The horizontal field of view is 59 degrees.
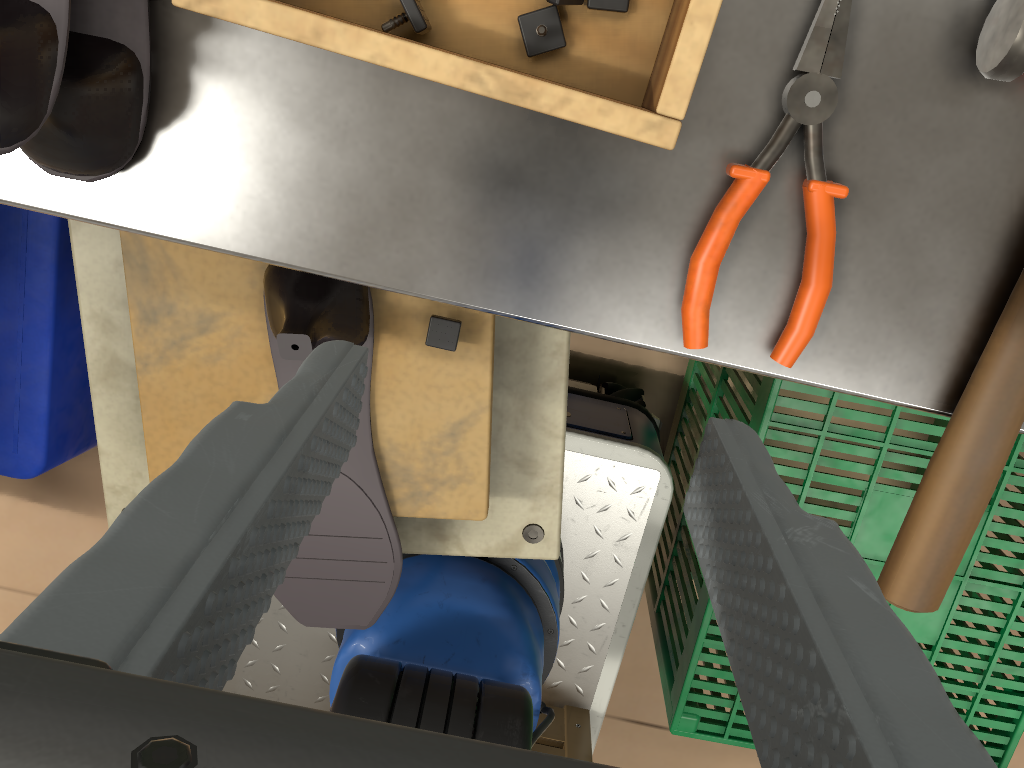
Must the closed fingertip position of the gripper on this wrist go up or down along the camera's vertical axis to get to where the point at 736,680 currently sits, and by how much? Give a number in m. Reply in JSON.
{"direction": "down", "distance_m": 0.038}

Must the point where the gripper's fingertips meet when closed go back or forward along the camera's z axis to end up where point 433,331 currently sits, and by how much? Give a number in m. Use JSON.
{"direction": "forward", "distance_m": 0.230}

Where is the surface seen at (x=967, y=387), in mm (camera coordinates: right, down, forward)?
(187, 1, 375)

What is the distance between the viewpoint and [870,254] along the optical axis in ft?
1.213

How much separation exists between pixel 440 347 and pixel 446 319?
14mm

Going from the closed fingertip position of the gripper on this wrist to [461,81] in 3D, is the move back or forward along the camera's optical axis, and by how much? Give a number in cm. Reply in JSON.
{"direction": "forward", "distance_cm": 9.3}

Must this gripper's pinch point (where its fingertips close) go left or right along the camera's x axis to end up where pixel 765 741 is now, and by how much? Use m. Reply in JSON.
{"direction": "right", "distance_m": 0.033}

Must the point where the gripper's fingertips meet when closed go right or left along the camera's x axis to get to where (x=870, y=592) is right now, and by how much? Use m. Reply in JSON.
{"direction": "right", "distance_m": 0.051}

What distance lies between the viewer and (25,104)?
11.94 inches

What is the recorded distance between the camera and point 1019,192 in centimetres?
35.9

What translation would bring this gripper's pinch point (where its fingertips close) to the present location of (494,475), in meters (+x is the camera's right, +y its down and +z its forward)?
(-0.014, 0.042, 0.310)

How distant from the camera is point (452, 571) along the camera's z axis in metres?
0.752

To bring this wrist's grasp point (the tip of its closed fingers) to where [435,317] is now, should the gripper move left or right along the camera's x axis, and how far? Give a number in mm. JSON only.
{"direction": "left", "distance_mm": 41}

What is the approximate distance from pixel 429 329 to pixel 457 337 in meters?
0.014

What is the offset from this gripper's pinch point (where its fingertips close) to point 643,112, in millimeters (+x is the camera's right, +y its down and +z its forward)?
(40, -100, 94)

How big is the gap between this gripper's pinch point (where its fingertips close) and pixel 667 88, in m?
0.148

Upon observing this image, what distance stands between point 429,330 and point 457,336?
1.4 centimetres

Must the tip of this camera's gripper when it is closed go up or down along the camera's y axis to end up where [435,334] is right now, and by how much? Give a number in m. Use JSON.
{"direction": "up", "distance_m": 0.034}

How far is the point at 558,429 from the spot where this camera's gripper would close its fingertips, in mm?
301

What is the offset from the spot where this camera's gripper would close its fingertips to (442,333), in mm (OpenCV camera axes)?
(-37, -35, 230)
